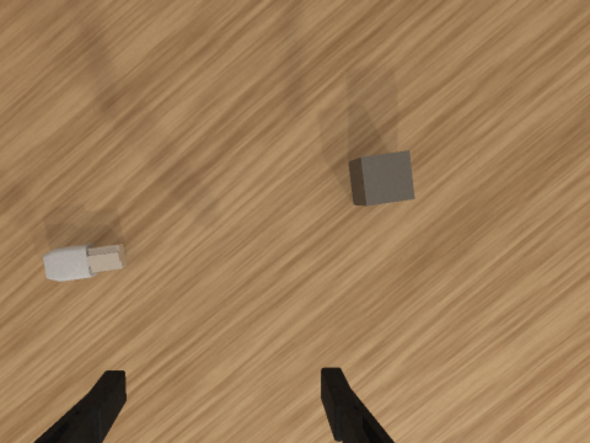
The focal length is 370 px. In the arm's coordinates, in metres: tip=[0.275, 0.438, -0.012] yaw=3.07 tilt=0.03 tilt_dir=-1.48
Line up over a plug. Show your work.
Plug: at (82, 261)
Going straight down, the gripper lands at: (232, 328)
Error right in the image ≈ -0.070 m
Error up in the image ≈ 0.037 m
Image right, in the arm's axes = (cos(yaw), sin(yaw)) = (cos(3.07), sin(3.07)) = (-0.997, 0.072)
Image up, in the arm's axes = (-sin(yaw), cos(yaw)) = (-0.072, -0.997)
Move = error right × image right + error up × image up = -0.070 × (-0.997, 0.072) + 0.037 × (-0.072, -0.997) = (0.067, -0.042) m
Goal = tip + move = (0.275, 0.438) + (0.067, -0.042) = (0.342, 0.396) m
Distance to move = √(0.067² + (-0.042)²) = 0.079 m
Lined up before moving (within 0.02 m)? 0.079 ≥ 0.02, so no
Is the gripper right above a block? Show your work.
Block: at (381, 179)
Going straight down, the gripper lands at: (232, 328)
Error right in the image ≈ 0.068 m
Error up in the image ≈ 0.075 m
Image right, in the arm's axes = (cos(yaw), sin(yaw)) = (cos(3.07), sin(3.07)) = (-0.997, 0.072)
Image up, in the arm's axes = (-sin(yaw), cos(yaw)) = (-0.072, -0.997)
Move = error right × image right + error up × image up = 0.068 × (-0.997, 0.072) + 0.075 × (-0.072, -0.997) = (-0.073, -0.070) m
Goal = tip + move = (0.275, 0.438) + (-0.073, -0.070) = (0.202, 0.368) m
Distance to move = √((-0.073)² + (-0.070)²) = 0.101 m
Lined up (within 0.02 m)? 0.101 ≥ 0.02, so no
